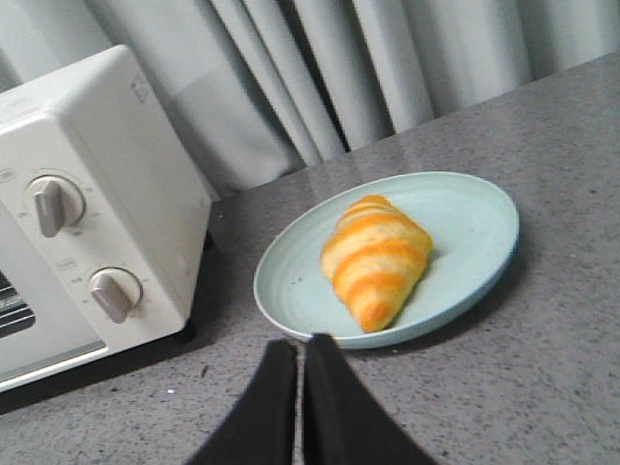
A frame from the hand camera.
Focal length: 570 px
Input: please estimate depth for the surface at (258, 29)
(Unit: cm)
Output: 58.5 cm
Input: please estimate depth for the surface at (410, 402)
(Unit: cm)
Output: 32.5 cm
Input: please estimate depth for the surface at (276, 27)
(Unit: cm)
Output: 57.9 cm
Input: please estimate depth for the surface at (189, 284)
(Unit: cm)
Output: 44.6 cm
